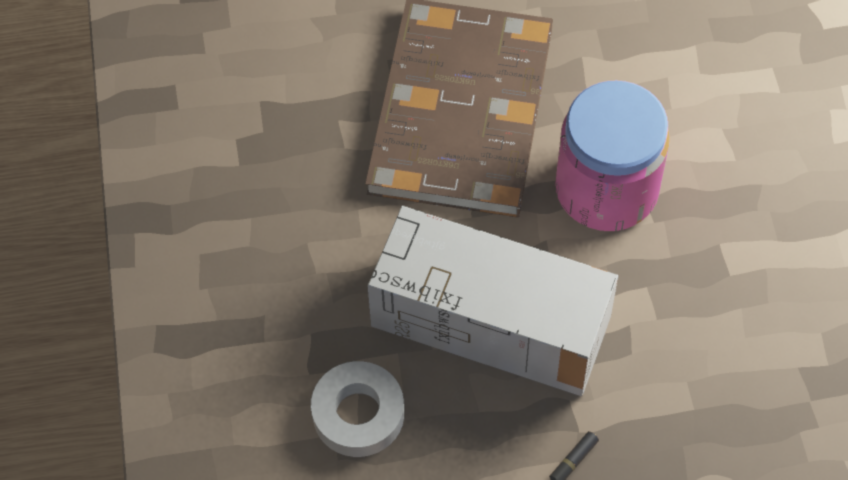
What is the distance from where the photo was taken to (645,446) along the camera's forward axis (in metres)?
1.331

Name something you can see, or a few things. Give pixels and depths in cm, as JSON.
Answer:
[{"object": "battery", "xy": [574, 457], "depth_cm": 131.7}]

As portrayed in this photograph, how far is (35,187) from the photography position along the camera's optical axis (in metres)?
2.521

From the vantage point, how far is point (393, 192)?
142.1 centimetres

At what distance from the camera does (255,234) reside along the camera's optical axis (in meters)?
1.413

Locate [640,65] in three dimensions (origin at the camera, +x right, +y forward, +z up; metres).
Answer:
(0.170, 1.477, 0.137)

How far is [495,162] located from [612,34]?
0.159 metres

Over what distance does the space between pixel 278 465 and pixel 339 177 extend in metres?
0.236

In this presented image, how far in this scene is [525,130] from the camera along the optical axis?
1431mm

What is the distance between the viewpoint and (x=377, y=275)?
1.318m

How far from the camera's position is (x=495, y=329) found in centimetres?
130.2

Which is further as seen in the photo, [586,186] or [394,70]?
[394,70]

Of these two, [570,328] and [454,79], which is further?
[454,79]

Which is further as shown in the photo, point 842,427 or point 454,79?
point 454,79

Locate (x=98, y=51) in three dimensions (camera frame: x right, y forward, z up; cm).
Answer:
(-25.8, 149.0, 14.9)

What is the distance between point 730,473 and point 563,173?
24.7 centimetres

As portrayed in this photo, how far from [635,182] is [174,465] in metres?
0.384

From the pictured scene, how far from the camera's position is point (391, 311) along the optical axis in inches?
52.73
